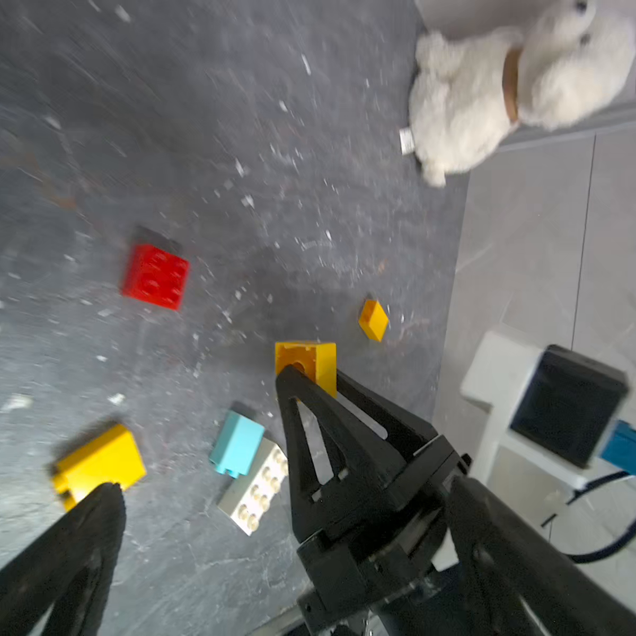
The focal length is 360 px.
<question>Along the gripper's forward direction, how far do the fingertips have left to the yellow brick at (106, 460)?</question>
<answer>3.4 in</answer>
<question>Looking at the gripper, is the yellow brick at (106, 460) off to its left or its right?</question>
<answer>left</answer>
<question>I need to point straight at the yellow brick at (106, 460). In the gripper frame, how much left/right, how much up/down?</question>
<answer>left by 4.2 in; down by 3.2 in</answer>
